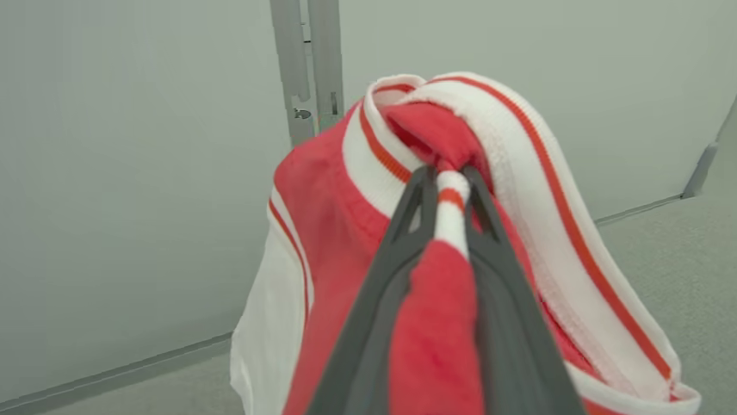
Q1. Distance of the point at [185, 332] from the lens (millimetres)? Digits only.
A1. 763

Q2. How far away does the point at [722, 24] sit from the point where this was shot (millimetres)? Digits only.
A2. 709

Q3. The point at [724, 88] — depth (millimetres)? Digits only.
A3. 829

